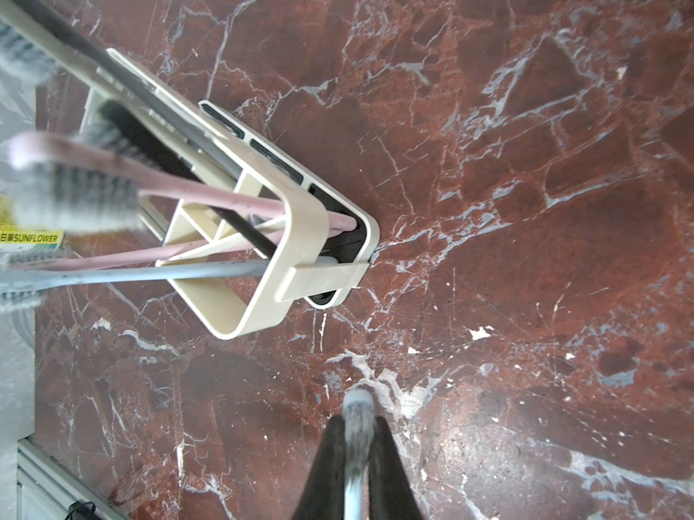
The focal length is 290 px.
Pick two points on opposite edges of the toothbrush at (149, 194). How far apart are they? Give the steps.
Real span: about 8.2 cm
Edges: (26, 177), (284, 213)
Apparent span = sqrt((284 - 26)^2 + (213 - 177)^2) = 260 px
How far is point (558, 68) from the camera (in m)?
0.181
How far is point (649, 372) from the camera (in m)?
0.166
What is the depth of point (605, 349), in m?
0.174
